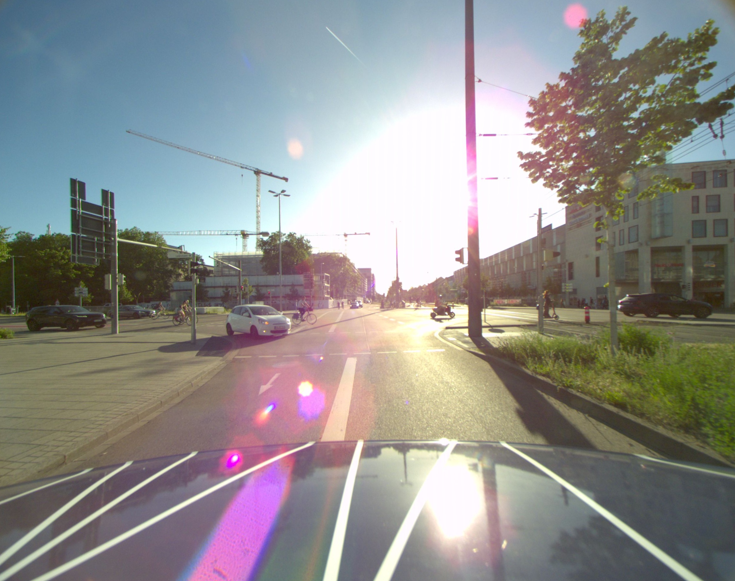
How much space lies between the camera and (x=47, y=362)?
7.83 m

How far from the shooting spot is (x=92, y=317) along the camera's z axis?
708 inches

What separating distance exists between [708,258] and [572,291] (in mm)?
17238

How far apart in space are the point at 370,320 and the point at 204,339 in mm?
11735

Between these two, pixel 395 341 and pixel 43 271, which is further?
pixel 43 271

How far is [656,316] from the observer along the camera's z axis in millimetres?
19087

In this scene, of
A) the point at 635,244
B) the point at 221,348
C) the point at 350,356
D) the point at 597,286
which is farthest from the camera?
the point at 597,286

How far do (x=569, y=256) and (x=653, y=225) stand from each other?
1726cm

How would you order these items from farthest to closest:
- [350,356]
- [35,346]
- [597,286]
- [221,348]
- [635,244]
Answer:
[597,286], [635,244], [35,346], [221,348], [350,356]

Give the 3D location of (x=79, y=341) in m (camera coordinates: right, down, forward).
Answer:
(-13.56, 2.38, 12.57)

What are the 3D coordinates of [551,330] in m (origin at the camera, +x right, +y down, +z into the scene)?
(8.12, 1.77, 12.42)

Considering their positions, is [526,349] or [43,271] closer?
[526,349]

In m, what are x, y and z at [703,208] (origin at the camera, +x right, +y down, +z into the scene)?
(48.24, -11.62, 41.60)

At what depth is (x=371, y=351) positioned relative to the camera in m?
8.90

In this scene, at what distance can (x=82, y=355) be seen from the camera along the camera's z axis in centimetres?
881

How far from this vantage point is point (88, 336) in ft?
47.1

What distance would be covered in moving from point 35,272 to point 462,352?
97.7 m

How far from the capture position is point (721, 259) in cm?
4390

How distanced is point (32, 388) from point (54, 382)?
438mm

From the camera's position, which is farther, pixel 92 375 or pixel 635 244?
pixel 635 244

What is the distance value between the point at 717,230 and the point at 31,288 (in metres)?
126

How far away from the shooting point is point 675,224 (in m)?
42.0

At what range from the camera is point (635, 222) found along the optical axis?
44.0 m
